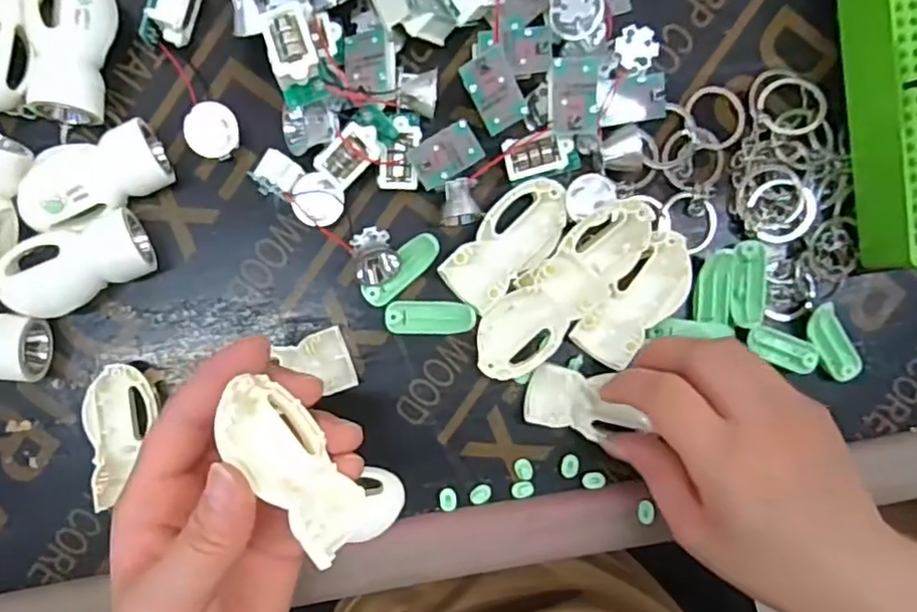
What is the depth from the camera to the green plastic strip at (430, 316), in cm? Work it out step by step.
Opposite edges: (383, 318), (477, 318)
Actual span parallel to the image plane ≈ 4.4 cm
Span in pixels = 477 − 383 = 94 px
Focal length ≈ 650 px
Distance from the camera = focal length × actual span ÷ span in pixels = 650 × 4.4 ÷ 94 = 30.4 cm
